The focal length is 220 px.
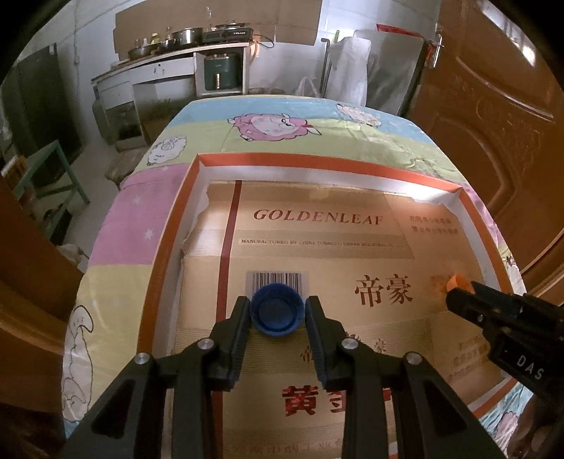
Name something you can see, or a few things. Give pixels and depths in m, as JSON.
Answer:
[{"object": "blue cap", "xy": [277, 314], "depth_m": 0.115}, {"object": "cardboard sheet", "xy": [353, 247], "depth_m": 0.156}, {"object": "orange-rimmed box", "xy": [317, 161], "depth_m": 0.178}]

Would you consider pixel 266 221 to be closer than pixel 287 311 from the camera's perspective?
No

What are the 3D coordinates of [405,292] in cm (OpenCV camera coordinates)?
(9.3, 3.4, 13.7)

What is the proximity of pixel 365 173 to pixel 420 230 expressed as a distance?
77 millimetres

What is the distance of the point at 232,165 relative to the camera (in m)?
0.180

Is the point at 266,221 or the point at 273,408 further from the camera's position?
the point at 266,221

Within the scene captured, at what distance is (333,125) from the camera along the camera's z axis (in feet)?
0.971

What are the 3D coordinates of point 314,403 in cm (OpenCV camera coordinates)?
(2.0, 9.0, 9.9)

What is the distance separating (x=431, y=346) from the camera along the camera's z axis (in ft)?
0.381

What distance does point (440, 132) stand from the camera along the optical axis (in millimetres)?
578

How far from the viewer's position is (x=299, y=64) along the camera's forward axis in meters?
1.309

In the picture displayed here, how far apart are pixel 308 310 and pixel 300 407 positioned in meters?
0.059

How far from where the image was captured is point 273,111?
31.6 centimetres

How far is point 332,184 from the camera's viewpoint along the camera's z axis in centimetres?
19.7

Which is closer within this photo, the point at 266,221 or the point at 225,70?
the point at 266,221

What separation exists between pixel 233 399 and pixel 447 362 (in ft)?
0.505

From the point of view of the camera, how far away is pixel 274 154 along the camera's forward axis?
17.4 centimetres

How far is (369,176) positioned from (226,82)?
4.951 feet
